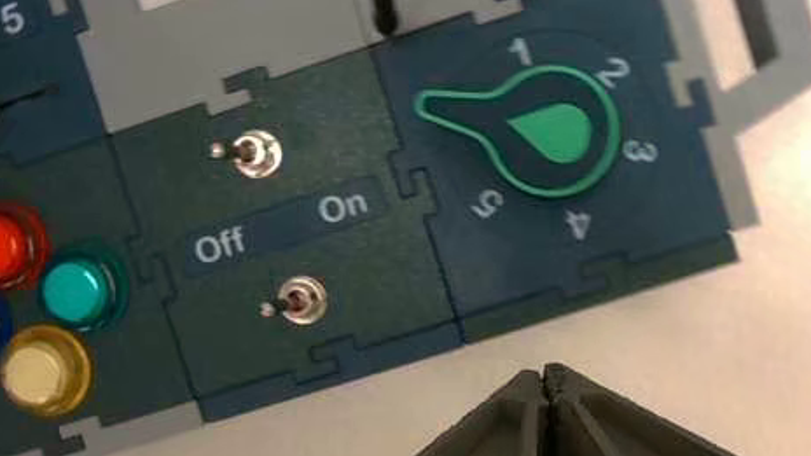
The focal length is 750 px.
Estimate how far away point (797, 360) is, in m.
0.342
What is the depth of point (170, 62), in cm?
26.2
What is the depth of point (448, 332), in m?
0.262
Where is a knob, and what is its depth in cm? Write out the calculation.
Location: (535, 133)
Endpoints: (510, 78), (535, 196)
Apparent size = √((535 - 510)² + (196 - 78)²) = 121 px
Real size ≈ 3.8 cm
Distance = focal length × real size / apparent size = 750 × 3.8 / 121 = 23.6 cm
